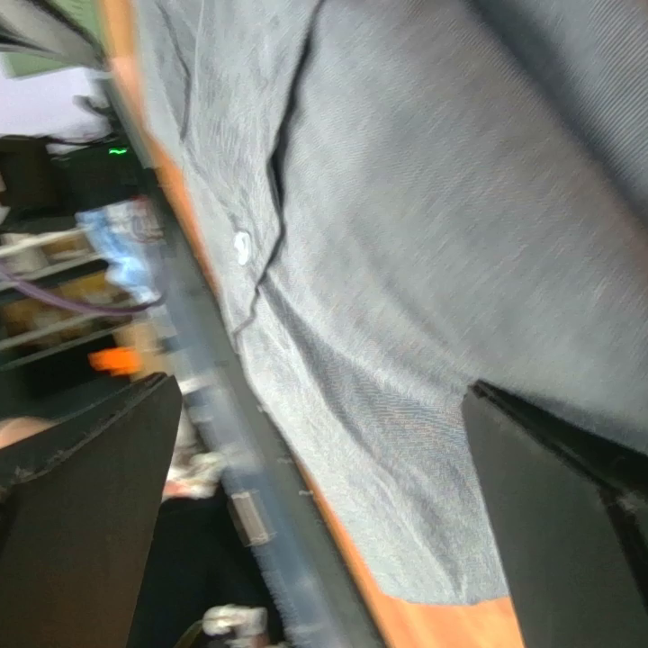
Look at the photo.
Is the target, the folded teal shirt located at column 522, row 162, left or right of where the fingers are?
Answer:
No folded teal shirt in view
In this image, how far are the gripper's fingertips from the shirt located at column 462, row 229 in mm? Roughly is fine.
Answer:
57
